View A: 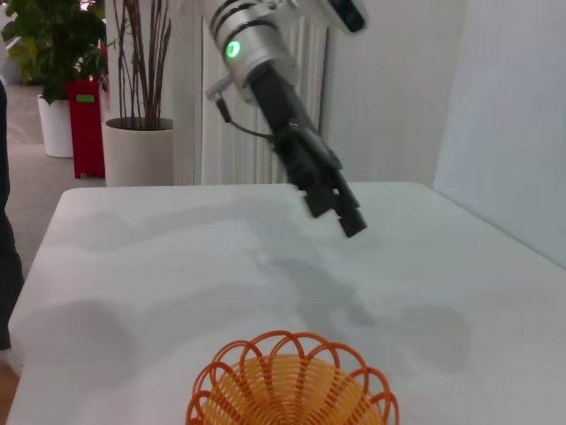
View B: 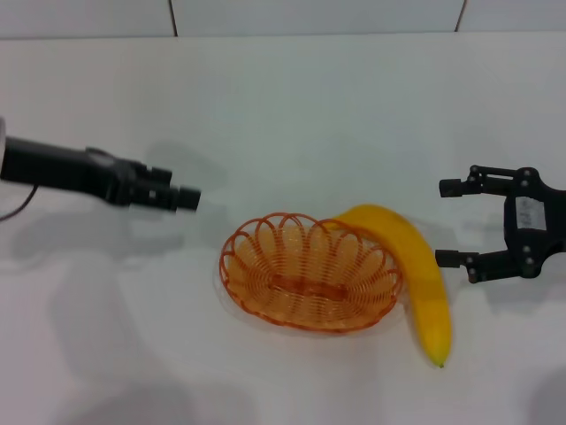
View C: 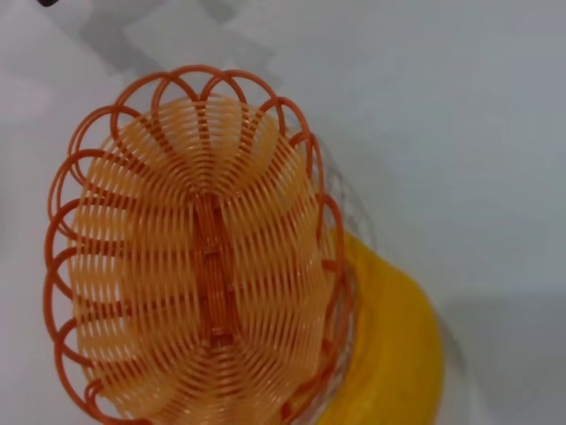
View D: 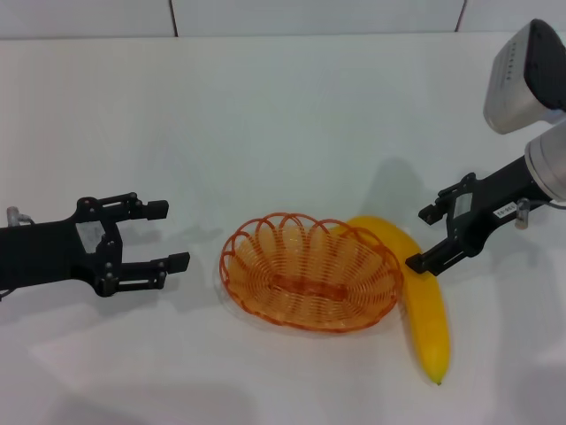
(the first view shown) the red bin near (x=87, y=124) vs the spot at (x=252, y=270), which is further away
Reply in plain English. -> It would be the red bin near (x=87, y=124).
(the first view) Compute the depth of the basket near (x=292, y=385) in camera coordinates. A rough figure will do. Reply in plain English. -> Roughly 38 cm.
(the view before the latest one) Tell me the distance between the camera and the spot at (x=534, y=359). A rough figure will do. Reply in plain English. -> Its depth is about 23 cm.
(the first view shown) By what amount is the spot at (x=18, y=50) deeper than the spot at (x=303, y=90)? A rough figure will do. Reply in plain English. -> Around 181 cm, I think.
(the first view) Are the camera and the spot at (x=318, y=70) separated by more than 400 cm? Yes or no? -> no
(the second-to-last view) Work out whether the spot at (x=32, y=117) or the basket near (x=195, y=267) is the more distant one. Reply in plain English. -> It's the spot at (x=32, y=117).
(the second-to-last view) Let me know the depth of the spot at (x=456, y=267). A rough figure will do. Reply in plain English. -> 26 cm.
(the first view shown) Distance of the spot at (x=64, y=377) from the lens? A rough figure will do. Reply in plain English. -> I'd estimate 42 cm.
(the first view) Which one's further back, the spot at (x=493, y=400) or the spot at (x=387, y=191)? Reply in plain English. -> The more distant is the spot at (x=387, y=191).
